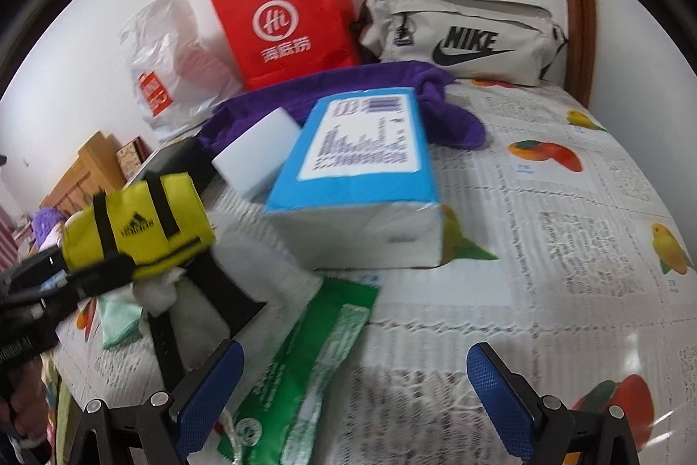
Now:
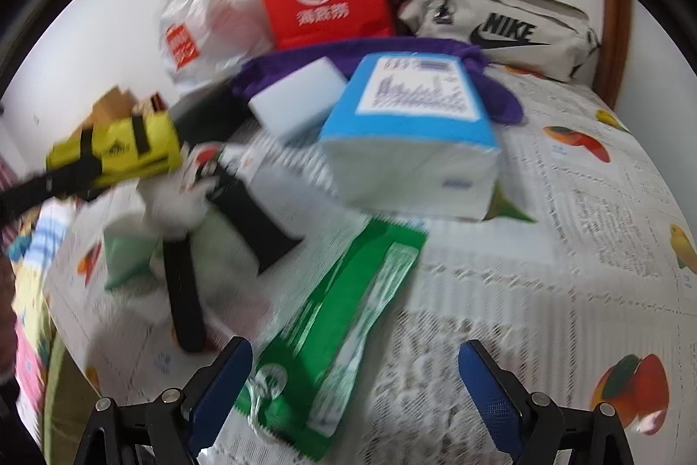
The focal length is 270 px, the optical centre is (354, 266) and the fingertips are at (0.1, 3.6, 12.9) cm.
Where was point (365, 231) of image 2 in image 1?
[319, 294]
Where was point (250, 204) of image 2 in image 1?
[218, 271]
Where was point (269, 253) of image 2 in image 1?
[237, 318]
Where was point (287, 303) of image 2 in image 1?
[256, 363]
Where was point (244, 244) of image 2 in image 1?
[215, 311]
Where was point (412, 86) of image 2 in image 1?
[355, 137]
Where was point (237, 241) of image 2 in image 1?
[209, 308]
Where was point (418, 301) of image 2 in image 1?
[371, 356]
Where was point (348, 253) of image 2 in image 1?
[305, 316]
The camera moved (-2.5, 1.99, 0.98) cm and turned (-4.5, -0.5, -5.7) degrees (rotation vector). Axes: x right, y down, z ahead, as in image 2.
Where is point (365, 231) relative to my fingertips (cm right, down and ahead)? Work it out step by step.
Same point in image 1: (319, 294)
Lens distortion: small
Corrected for the turn = (319, 294) rotated by (4.5, 0.5, 5.7) degrees = (320, 269)
Parallax in x = 320 - 365 = -45 px
Pixels from centre = 320 - 354 = -34 px
Depth = (focal length · move right - pixels from centre · move ahead) / parallax = (270 · (-2.5) - (-34) · 0.98) / (-45) = (-675 - (-33.32)) / (-45) = -641.68 / (-45) = 14.3 cm
Right of the camera = (x - centre x) · depth / focal length = (365 - 354) · 14.3 / 270 = 0.6 cm
Down from the camera = (y - centre y) · depth / focal length = (231 - 266) · 14.3 / 270 = -1.9 cm
Offset = (right, down, depth) - fingertips = (0.6, -1.9, 14.3) - (0.1, 3.6, 12.9) = (0.5, -5.5, 1.4) cm
Is that point where the fingertips would close? no
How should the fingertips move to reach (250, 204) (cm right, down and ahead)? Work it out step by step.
Same point in image 1: (218, 271)
Lens distortion: too large to triangulate
Estimated depth ≈ 15.0 cm
Right of the camera ≈ -6.2 cm
Down from the camera ≈ -3.7 cm
Offset = (right, down, depth) - fingertips = (-6.2, -3.7, 15.0) - (0.1, 3.6, 12.9) = (-6.3, -7.3, 2.1) cm
Is that point where the fingertips would close? no
